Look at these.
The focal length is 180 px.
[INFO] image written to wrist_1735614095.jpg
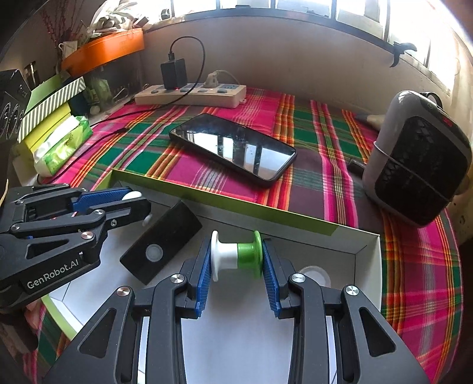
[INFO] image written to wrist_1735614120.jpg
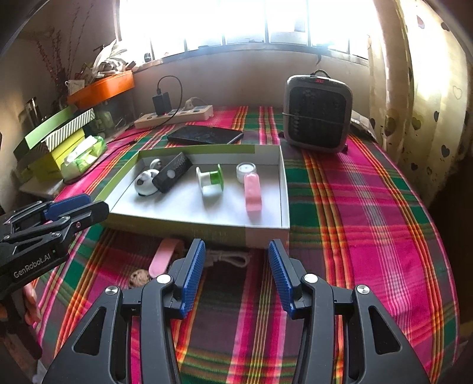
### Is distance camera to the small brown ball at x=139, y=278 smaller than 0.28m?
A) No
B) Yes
B

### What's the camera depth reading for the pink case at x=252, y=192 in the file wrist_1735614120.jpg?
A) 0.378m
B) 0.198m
B

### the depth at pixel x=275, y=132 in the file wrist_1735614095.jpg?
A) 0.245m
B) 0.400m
A

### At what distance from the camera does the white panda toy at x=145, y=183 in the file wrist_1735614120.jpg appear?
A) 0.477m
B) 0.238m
B

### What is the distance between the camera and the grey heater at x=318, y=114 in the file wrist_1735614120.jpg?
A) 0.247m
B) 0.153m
A

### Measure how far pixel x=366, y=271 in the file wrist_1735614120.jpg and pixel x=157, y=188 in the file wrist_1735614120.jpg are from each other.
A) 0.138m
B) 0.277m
B

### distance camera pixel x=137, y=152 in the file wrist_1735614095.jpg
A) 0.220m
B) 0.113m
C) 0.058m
A

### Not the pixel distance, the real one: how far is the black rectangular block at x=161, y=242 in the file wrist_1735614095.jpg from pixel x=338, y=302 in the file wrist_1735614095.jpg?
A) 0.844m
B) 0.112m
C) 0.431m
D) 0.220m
B

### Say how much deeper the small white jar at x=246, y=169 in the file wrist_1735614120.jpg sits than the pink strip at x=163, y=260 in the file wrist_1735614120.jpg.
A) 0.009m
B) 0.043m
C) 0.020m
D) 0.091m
D

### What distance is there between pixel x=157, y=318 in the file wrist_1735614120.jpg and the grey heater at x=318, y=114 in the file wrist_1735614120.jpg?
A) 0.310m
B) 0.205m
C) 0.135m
A

